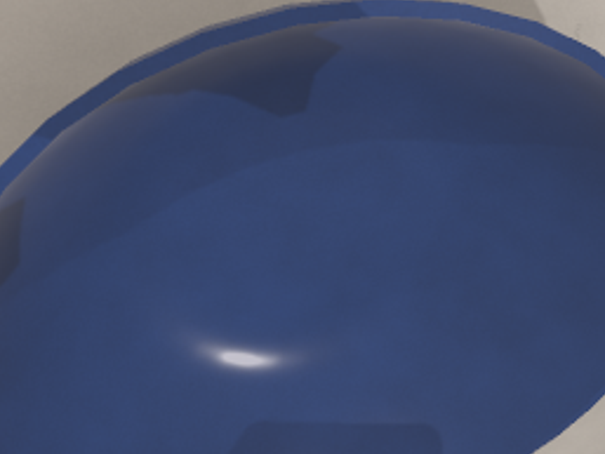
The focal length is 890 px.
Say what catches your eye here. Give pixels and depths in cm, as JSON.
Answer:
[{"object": "bowl", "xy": [311, 266], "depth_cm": 23.5}]

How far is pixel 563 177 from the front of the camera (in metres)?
0.212

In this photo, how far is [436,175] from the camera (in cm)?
22.2

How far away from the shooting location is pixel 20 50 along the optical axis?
188 millimetres

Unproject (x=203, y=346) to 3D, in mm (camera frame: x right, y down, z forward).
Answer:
(-26, 32, 244)

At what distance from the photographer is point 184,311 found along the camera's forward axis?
0.236 metres

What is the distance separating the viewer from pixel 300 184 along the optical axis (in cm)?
21.7

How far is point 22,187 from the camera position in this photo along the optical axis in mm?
169

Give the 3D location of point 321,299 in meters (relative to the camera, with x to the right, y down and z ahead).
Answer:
(0.005, 0.020, 0.244)

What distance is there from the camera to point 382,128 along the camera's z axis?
210 millimetres

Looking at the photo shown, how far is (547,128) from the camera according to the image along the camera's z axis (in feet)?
0.659
